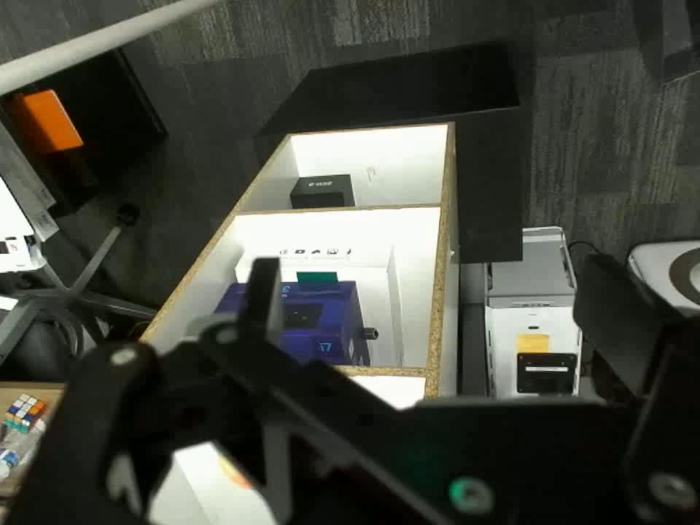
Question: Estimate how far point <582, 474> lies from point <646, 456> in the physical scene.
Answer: 0.010 meters

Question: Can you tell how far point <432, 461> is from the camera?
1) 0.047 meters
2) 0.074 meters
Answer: 2)

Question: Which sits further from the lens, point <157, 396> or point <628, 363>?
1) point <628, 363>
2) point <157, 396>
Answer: 1)

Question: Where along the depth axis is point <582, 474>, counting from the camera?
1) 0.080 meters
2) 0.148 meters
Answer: 1)

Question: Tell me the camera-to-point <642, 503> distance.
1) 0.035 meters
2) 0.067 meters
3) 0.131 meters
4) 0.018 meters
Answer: 2)

